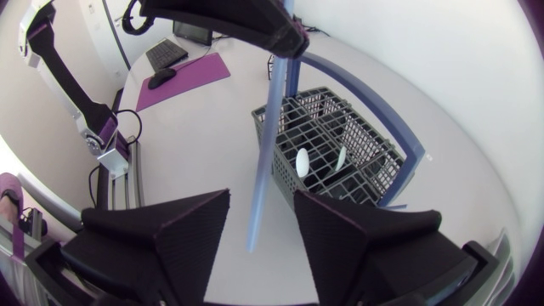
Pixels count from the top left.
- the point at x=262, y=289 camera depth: 22.9 centimeters
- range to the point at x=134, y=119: 51.7 centimeters
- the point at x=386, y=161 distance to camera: 22.6 centimeters
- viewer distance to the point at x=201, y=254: 8.1 centimeters
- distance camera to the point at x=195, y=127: 46.2 centimeters
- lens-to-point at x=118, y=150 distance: 32.4 centimeters
